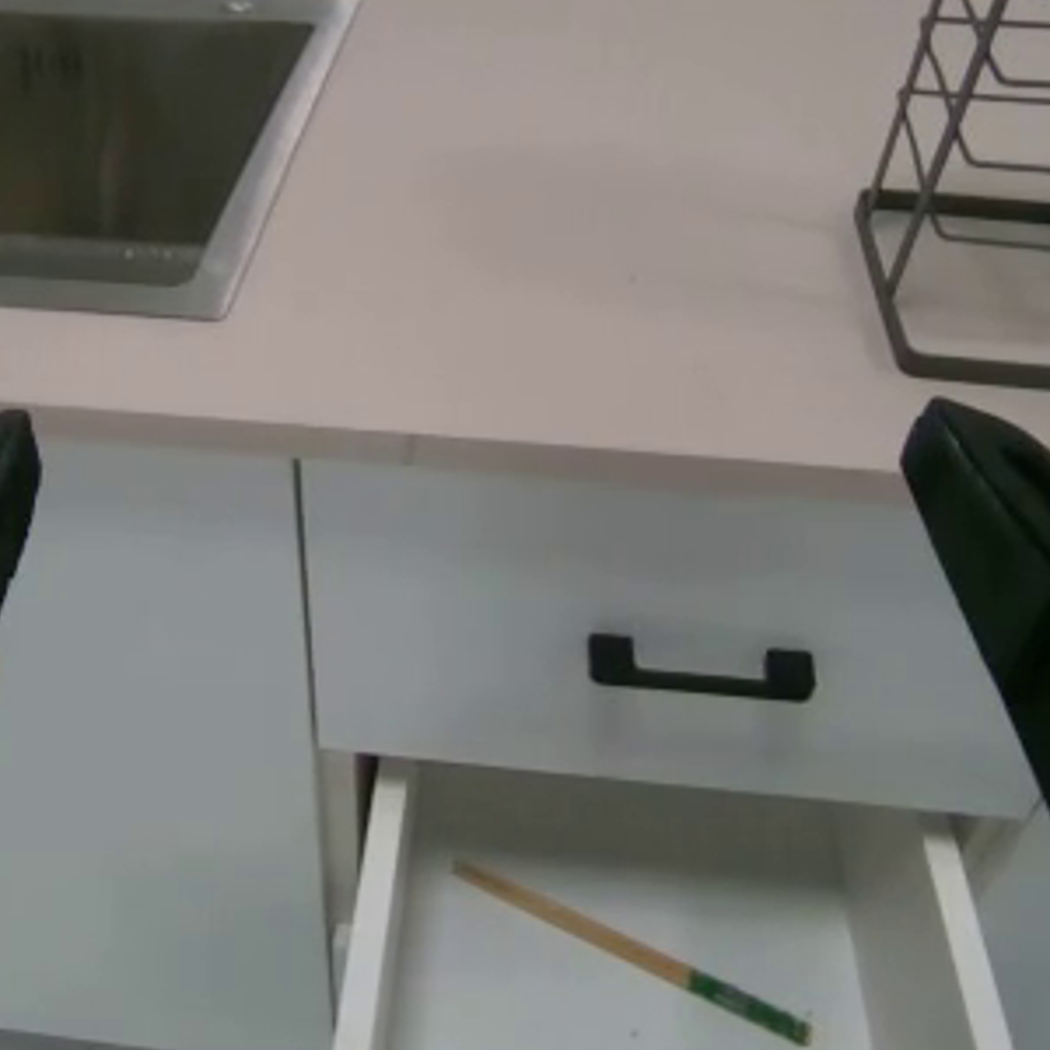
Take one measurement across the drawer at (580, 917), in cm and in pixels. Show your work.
True size ≈ 32.4 cm
Edge pixels: (353, 920), (973, 914)
Size in the image = √((973 − 353)² + (920 − 914)²) = 620 px
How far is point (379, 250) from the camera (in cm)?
55.2
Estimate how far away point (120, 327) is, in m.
0.50
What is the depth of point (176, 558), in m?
0.52
